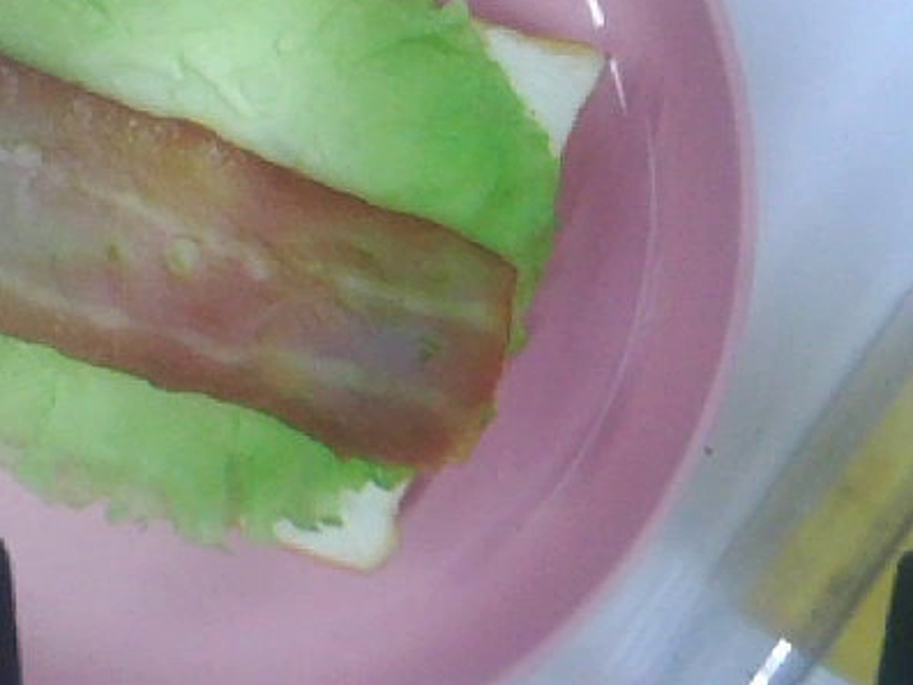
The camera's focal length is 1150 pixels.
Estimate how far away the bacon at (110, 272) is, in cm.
19.4
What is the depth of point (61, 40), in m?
0.19
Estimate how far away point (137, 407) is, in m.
0.20
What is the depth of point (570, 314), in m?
0.24
